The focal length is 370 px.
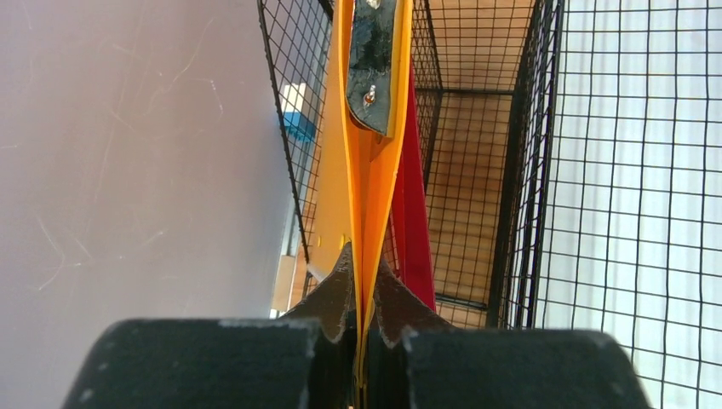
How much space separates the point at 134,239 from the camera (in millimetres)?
298

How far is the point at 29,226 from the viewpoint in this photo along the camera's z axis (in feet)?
0.74

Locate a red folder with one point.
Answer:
(413, 230)

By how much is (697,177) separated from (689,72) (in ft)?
0.24

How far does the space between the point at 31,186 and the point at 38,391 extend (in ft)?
0.45

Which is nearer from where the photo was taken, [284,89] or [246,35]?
[246,35]

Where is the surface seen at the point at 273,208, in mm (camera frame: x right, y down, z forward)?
(-127, 0, 498)

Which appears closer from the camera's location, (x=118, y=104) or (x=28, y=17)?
(x=28, y=17)

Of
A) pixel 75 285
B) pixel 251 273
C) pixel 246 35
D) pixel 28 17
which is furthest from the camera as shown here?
pixel 251 273

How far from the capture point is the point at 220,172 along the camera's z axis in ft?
1.28

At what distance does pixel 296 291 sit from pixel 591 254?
0.36m

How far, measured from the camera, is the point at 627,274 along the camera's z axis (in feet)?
0.76

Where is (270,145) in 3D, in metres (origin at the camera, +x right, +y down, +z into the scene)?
(-0.125, -0.081, 0.474)

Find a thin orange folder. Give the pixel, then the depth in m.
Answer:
(362, 187), 0.092 m

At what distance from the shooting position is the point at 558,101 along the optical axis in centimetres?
26.3

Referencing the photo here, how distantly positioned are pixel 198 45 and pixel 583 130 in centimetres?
33.5

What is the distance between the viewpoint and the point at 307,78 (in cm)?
51.0

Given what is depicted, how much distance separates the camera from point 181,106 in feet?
1.08

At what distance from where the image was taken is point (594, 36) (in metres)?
0.27
